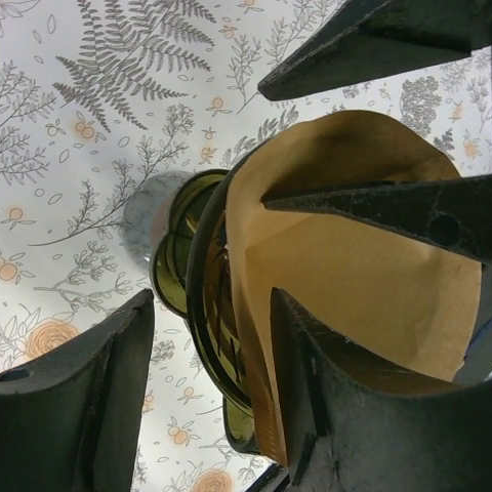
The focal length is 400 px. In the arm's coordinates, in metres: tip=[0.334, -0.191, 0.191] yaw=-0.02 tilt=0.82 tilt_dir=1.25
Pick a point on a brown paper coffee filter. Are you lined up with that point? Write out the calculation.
Brown paper coffee filter: pixel (398, 294)
Going straight down, the gripper lands at: (210, 300)
Gap right in the picture ≈ 0.064 m
Gap up in the picture ≈ 0.003 m
Picture right, in the arm's axes = (cos(yaw), sin(yaw)) = (cos(-0.02), sin(-0.02)) = (1.000, -0.020)
Picture up, in the arm's axes = (-sin(yaw), cos(yaw)) = (0.020, 1.000)
Move = gap right · picture right + gap up · picture up = 0.064 · (1.000, -0.020) + 0.003 · (0.020, 1.000) = (0.064, 0.002) m
Goal = tip + move = (0.334, -0.191) + (0.064, 0.002) = (0.398, -0.189) m
Length of the move = √(0.064² + 0.002²) = 0.064 m
Lined up (within 0.02 m)? 0.064 ≥ 0.02, so no
